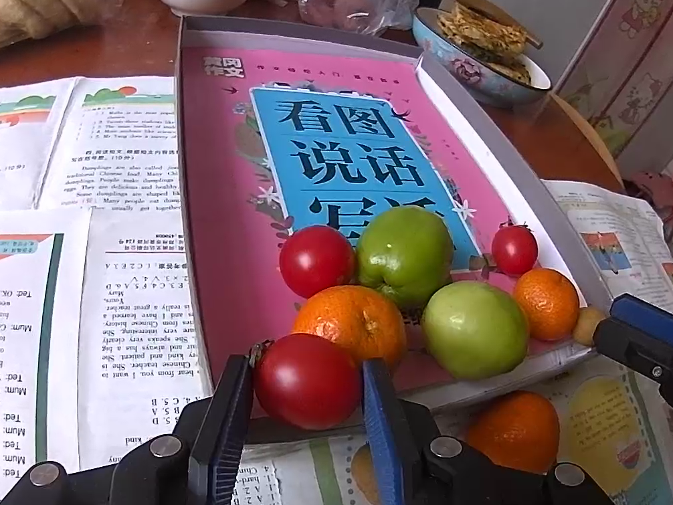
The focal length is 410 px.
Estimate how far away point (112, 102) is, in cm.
24.7
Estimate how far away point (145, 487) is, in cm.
6.3
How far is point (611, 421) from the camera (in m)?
0.19
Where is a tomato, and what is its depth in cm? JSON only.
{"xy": [306, 378], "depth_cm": 10.8}
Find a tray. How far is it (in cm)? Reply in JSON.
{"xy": [302, 125], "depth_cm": 26.2}
